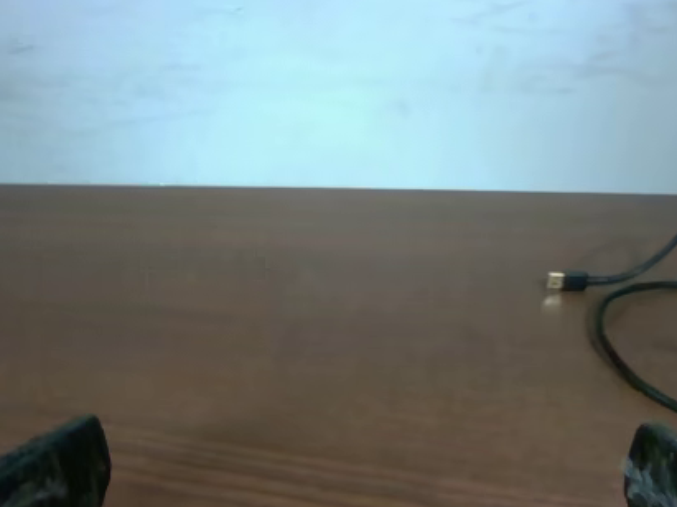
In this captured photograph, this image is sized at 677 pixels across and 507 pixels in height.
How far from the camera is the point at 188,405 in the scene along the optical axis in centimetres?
35.0

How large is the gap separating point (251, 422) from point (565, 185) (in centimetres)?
43.7

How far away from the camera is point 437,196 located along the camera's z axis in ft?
1.984

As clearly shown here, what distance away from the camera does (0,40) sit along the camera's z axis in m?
0.651

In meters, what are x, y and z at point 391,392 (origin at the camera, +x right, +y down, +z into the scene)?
(0.034, 0.090, 0.343)

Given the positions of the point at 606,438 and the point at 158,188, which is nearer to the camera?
the point at 606,438

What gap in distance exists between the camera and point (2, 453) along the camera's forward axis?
0.330 m

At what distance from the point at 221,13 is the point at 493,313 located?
0.424m

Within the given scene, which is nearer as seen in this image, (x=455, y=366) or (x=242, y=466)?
(x=242, y=466)

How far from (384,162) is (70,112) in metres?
0.393

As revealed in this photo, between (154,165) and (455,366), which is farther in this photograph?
(154,165)

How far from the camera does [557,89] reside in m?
0.538

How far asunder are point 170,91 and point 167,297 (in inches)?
11.20

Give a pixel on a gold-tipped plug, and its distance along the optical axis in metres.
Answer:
[559, 282], 0.426 metres

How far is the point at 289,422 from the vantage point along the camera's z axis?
0.329 m

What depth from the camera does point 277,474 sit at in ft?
0.969

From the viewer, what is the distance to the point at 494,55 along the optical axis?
53.6cm

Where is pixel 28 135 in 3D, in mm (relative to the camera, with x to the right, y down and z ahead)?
(-395, -151, 707)
